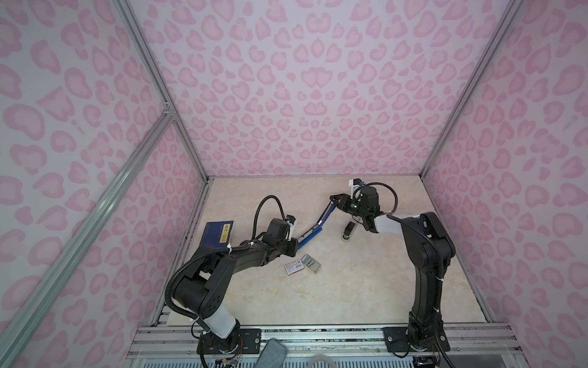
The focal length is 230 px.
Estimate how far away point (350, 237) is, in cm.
99.4
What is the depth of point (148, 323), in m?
0.824
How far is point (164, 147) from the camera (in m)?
0.930
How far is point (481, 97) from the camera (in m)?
0.872
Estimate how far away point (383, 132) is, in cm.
107.2
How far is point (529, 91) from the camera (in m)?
0.698
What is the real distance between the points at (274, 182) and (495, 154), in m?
0.930
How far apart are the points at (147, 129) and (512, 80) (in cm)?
125.8
